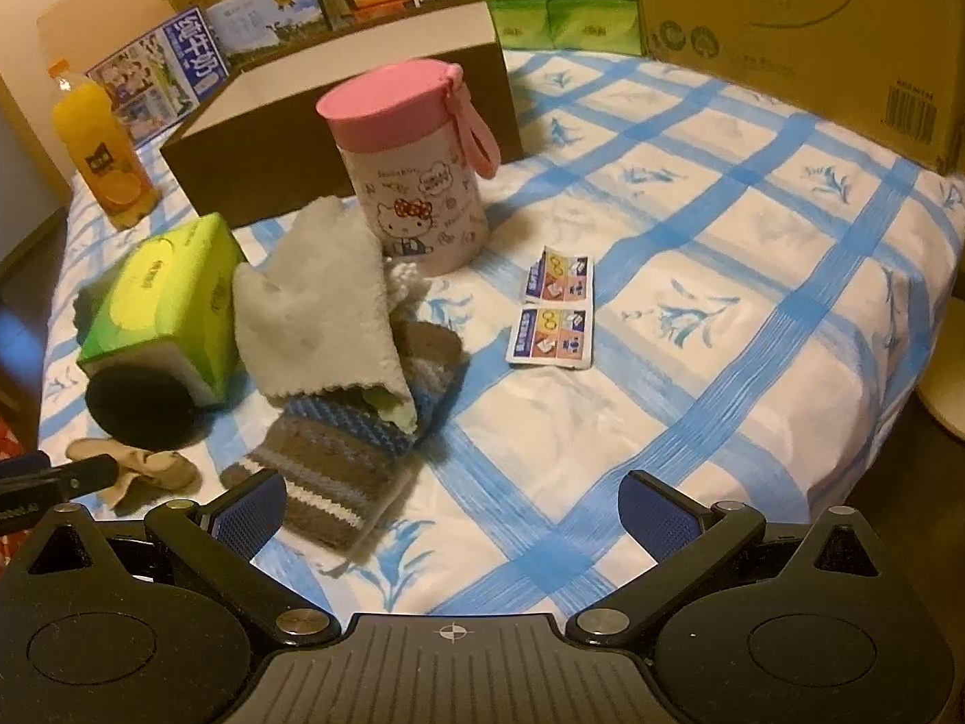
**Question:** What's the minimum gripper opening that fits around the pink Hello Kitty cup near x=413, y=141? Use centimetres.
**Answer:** about 9.9 centimetres

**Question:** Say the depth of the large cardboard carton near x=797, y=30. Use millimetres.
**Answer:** about 350 millimetres

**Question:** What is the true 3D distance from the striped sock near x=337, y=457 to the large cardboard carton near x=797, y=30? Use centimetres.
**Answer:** about 55.9 centimetres

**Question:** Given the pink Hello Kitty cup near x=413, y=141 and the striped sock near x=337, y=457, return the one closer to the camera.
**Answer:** the striped sock

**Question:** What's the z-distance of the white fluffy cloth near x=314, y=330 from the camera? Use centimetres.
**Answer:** about 29.6 centimetres

